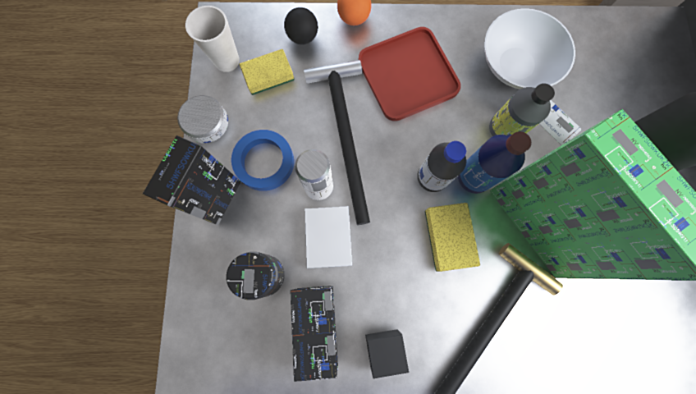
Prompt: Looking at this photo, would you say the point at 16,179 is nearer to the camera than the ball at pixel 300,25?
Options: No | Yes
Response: No

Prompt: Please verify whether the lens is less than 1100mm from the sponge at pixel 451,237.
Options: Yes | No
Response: Yes

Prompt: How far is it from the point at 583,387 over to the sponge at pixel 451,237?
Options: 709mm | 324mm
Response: 324mm

